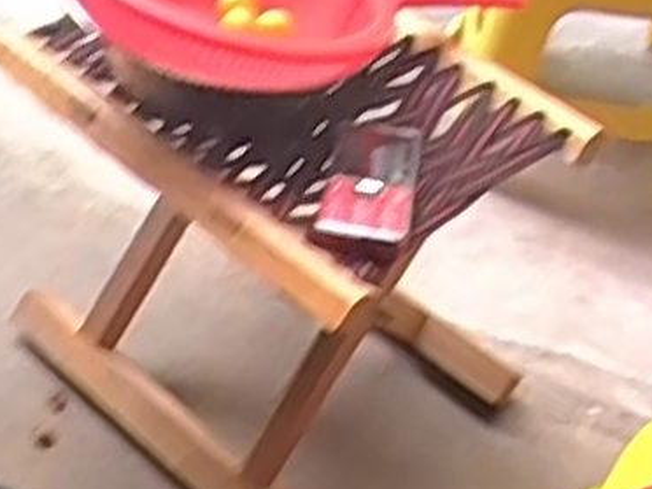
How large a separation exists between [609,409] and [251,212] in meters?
0.448

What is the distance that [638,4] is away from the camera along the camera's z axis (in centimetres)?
104.9

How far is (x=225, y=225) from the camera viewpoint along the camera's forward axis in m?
0.698

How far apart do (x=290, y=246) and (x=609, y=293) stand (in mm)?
515

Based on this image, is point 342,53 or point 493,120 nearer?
point 342,53

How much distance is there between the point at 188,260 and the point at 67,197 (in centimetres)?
17.7

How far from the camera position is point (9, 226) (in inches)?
43.31

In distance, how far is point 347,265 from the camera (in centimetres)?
68.5

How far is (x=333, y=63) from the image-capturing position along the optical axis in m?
0.709

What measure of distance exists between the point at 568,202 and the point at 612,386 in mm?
259

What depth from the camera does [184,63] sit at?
2.282 ft

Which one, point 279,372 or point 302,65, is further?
point 279,372

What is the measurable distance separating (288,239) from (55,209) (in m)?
0.479

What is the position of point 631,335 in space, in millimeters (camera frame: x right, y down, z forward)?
(276, 82, 1069)

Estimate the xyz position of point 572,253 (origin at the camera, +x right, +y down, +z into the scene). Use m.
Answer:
(0.236, 0.008, 1.135)

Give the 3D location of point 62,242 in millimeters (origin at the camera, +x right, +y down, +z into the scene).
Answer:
(-244, -2, 1077)

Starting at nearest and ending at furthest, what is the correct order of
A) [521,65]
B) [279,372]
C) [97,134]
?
[97,134] < [279,372] < [521,65]

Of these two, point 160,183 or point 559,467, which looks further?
point 559,467

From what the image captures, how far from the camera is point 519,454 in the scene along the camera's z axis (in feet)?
3.166

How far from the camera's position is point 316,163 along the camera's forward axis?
29.83 inches

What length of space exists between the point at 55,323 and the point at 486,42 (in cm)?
52.5

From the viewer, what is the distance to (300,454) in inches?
36.90

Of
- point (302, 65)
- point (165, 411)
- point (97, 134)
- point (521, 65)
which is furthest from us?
point (521, 65)
